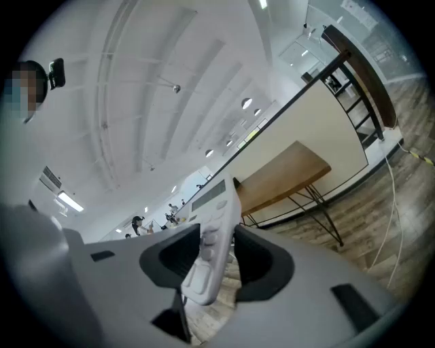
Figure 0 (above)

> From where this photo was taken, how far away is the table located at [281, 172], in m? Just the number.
0.53
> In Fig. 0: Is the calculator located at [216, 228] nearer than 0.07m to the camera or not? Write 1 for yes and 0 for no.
0
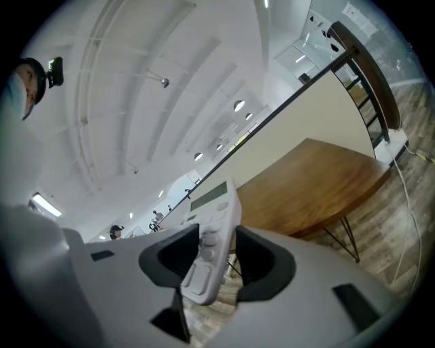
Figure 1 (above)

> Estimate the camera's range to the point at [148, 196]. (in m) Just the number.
5.06
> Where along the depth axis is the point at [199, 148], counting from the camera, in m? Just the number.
6.21
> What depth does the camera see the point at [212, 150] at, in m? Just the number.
6.88
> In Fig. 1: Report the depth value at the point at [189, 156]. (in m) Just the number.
6.19
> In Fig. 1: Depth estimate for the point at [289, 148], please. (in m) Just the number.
0.61
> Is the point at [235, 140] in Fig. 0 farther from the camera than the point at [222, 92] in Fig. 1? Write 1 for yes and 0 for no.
1
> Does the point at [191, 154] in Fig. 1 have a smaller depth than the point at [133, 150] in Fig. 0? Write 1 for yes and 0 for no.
0
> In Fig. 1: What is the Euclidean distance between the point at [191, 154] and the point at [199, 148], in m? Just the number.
0.58
